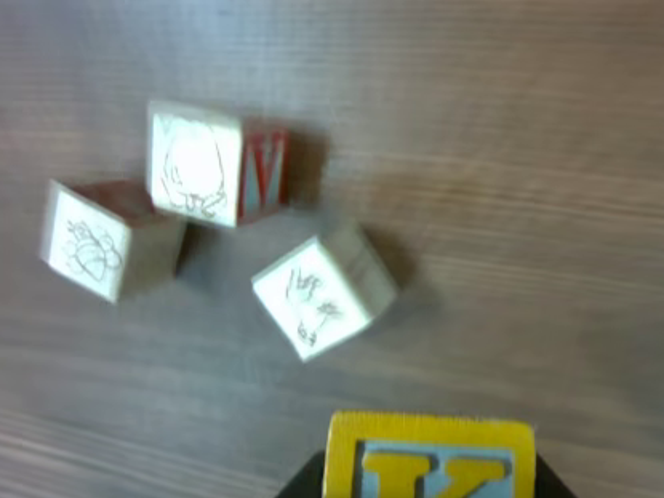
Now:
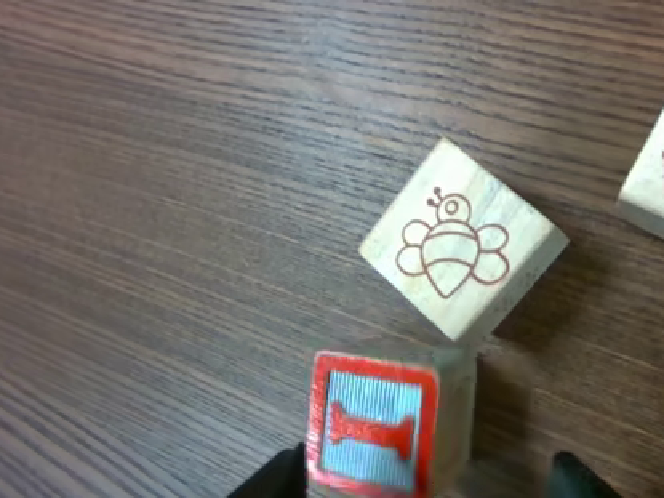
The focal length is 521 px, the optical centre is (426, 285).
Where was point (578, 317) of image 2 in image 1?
[212, 257]
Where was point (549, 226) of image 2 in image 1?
[128, 227]
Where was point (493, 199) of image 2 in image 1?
[96, 218]
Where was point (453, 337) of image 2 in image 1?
[111, 299]
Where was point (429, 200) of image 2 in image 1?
[66, 226]
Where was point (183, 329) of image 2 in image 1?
[1, 325]
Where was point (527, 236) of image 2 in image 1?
[120, 235]
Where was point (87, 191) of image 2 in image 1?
out of view
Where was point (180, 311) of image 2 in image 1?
out of view
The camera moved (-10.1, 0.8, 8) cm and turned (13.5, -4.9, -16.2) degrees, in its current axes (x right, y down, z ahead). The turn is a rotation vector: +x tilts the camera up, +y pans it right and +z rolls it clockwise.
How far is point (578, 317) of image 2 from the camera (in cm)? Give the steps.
In image 1: (212, 257)
Lens distortion: small
Without the rotation = (212, 257) rotated by (-13.5, 4.9, 16.2) degrees = (260, 327)
Parallax in x = 260 - 578 = -318 px
Pixels from centre = 260 - 426 = -166 px
Depth = (focal length * move right - pixels from centre * move ahead) / parallax = (521 * (-10.1) - (-166) * 8) / (-318) = (-5262.1 - (-1328)) / (-318) = -3934.1 / (-318) = 12.4 cm
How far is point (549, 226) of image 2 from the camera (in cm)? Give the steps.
In image 1: (128, 227)
Lens distortion: small
Without the rotation = (128, 227) rotated by (-13.5, 4.9, 16.2) degrees = (197, 278)
Parallax in x = 197 - 549 = -352 px
Pixels from centre = 197 - 426 = -229 px
Depth = (focal length * move right - pixels from centre * move ahead) / parallax = (521 * (-10.1) - (-229) * 8) / (-352) = (-5262.1 - (-1832)) / (-352) = -3430.1 / (-352) = 9.7 cm
